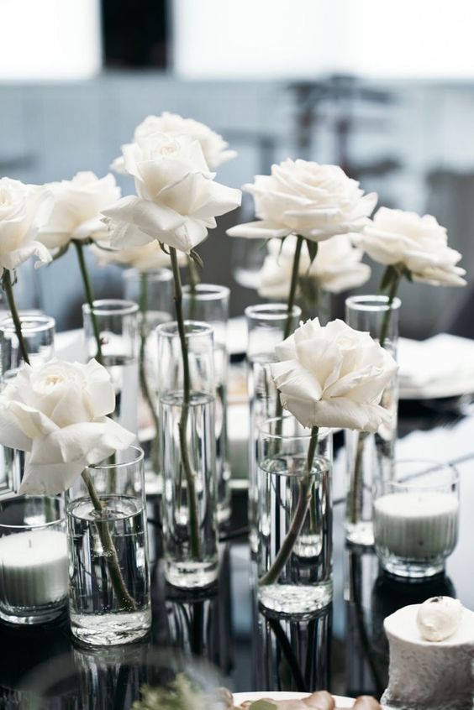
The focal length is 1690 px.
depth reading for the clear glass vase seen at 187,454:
1.36 metres
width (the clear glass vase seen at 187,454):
0.04 metres
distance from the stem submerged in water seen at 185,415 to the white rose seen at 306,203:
0.20 metres
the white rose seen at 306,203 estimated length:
0.12 metres
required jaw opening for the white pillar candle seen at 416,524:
0.07 metres
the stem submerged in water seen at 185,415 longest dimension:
0.25 metres
